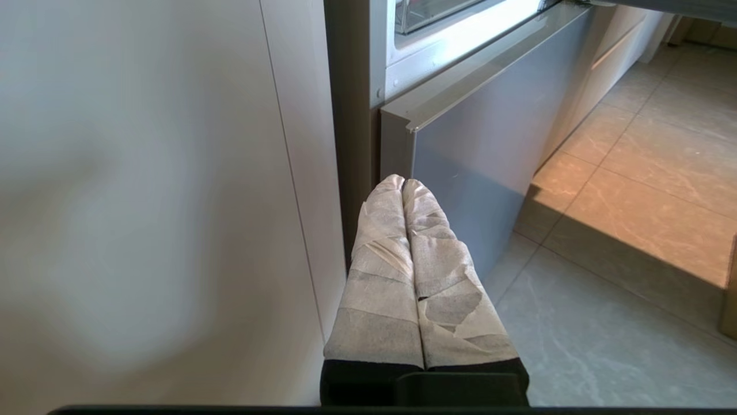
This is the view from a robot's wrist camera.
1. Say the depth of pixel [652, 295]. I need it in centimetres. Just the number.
114.3
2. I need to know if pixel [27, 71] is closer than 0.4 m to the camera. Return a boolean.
true
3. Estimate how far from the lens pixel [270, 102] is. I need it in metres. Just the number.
0.312
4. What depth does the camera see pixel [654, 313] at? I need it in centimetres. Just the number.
110.0
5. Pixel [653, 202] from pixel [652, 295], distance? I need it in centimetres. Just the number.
45.8
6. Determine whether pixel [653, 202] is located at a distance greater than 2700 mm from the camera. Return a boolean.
false
